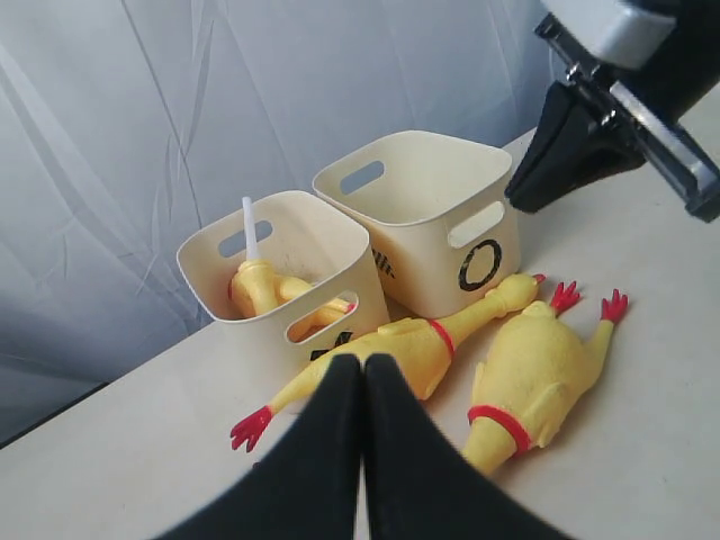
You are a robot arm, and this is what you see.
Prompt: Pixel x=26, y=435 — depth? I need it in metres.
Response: 0.697 metres

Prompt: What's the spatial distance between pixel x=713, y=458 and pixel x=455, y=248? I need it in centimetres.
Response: 28.3 centimetres

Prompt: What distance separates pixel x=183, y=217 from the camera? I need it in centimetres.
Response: 85.9 centimetres

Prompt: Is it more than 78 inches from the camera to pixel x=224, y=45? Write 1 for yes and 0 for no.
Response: 0

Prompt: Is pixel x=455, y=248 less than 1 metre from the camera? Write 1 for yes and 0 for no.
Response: 1

